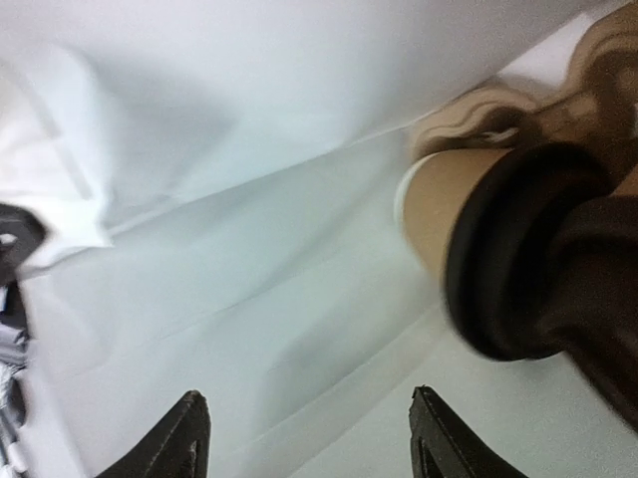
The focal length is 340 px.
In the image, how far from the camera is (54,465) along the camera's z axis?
0.38 metres

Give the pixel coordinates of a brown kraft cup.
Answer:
(437, 204)

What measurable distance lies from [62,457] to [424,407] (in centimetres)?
61.4

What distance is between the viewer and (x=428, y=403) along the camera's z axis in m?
0.08

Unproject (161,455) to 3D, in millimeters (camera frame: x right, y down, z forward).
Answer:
(-34, 49, 63)

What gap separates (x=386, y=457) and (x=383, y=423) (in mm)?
31

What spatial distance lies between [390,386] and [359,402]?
0.03 metres

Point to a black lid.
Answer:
[513, 264]

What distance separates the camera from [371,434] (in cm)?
25.6

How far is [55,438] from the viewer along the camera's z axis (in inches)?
15.58

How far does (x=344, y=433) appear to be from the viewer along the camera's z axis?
265 millimetres

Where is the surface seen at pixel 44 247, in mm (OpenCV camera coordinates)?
(-98, 3, 100)

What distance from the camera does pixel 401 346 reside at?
0.28m

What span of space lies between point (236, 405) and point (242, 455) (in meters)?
0.05

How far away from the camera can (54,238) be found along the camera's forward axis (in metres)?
0.10

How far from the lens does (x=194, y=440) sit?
8.2cm
